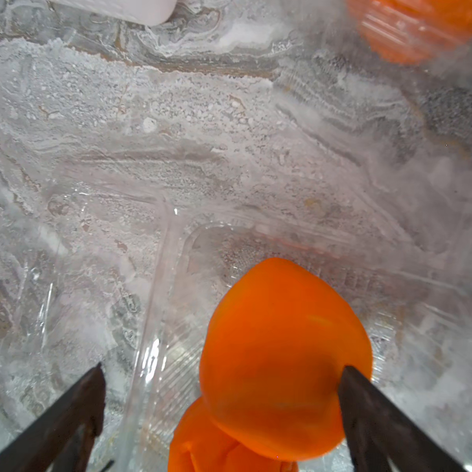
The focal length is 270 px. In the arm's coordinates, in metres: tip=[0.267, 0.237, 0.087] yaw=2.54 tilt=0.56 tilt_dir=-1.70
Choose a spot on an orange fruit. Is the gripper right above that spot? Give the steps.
Orange fruit: at (407, 30)
Where the gripper would land: (225, 371)
Gap right in the image ≈ 0.071 m
Gap up in the image ≈ 0.128 m
Image right, in the arm's axes = (cos(yaw), sin(yaw)) = (cos(2.54), sin(2.54)) = (-0.824, 0.566)
Image up, in the arm's axes = (-sin(yaw), cos(yaw)) = (-0.566, -0.824)
Move = gap right × image right + gap up × image up = 0.071 × (-0.824, 0.566) + 0.128 × (-0.566, -0.824) = (-0.131, -0.065) m
Goal = tip + move = (0.267, 0.237) + (-0.131, -0.065) = (0.136, 0.172) m
Distance to move = √((-0.131)² + (-0.065)²) = 0.146 m
Lined up (within 0.02 m)? 0.146 ≥ 0.02, so no
